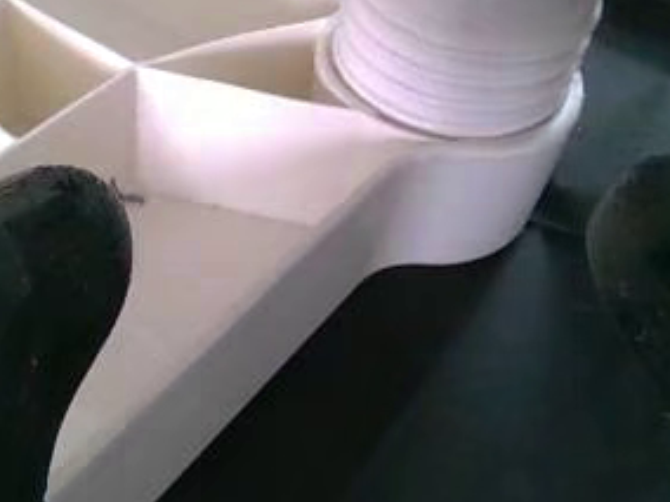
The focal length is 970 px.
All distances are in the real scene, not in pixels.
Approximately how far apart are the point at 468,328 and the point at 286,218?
0.166 ft

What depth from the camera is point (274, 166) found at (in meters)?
0.190

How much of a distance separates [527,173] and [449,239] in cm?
2.5

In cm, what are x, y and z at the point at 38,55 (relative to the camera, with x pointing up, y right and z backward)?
(4.1, -6.2, -19.5)

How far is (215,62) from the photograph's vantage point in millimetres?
193

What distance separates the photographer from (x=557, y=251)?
240mm

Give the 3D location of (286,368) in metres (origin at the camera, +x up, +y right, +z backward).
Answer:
(-0.025, -0.010, -0.206)

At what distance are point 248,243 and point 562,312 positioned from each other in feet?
0.259

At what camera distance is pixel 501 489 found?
0.192 m

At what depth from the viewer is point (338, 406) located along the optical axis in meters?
0.201

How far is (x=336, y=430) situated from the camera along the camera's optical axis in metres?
0.197

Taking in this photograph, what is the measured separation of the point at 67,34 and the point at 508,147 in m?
0.092

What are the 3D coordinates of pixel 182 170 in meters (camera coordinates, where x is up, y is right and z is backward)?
(0.016, -0.031, -0.194)

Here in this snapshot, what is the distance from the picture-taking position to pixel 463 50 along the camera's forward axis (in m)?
0.175

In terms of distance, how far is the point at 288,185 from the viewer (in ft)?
0.631

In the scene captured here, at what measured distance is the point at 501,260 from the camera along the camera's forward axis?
23.4 cm

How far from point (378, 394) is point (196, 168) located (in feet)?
0.197

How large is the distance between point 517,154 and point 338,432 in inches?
2.61
